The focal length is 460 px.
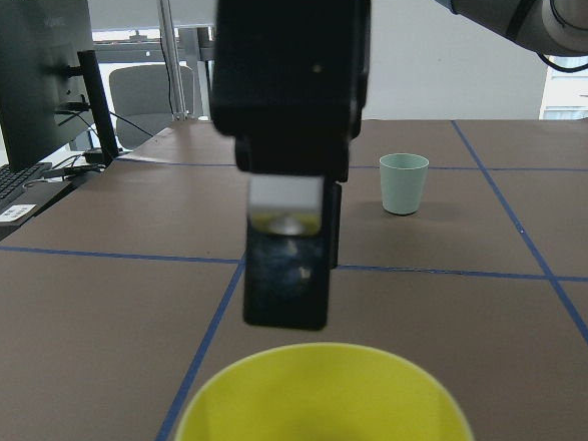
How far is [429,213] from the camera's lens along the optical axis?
76.6 cm

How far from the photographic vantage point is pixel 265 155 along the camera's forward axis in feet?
0.363

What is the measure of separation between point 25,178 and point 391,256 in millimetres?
1031

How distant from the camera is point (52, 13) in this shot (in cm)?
103.3

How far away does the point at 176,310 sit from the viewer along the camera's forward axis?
1.800ft

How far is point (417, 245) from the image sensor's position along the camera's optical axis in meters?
0.675

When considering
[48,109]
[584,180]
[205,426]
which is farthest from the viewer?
[48,109]

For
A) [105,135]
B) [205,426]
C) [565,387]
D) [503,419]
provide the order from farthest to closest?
[105,135] → [565,387] → [503,419] → [205,426]

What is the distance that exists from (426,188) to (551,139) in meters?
0.453

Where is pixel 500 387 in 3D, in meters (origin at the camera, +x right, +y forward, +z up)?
(0.191, 0.432, -0.155)

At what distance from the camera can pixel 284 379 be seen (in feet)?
0.664

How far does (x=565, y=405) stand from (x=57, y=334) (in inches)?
20.33

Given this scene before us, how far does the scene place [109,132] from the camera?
1.152 m

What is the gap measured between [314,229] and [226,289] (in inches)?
19.12

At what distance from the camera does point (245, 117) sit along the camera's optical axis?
10.4 centimetres

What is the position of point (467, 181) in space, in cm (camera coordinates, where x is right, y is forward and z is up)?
(32.7, 88.5, 7.3)

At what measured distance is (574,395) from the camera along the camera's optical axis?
420 mm

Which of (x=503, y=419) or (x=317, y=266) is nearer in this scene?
(x=317, y=266)

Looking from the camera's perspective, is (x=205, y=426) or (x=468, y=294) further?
(x=468, y=294)

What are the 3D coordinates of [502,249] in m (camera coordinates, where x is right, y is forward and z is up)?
(0.293, 0.661, -0.040)

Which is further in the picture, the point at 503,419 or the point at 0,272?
the point at 0,272

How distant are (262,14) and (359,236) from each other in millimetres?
611

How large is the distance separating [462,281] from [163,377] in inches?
14.79
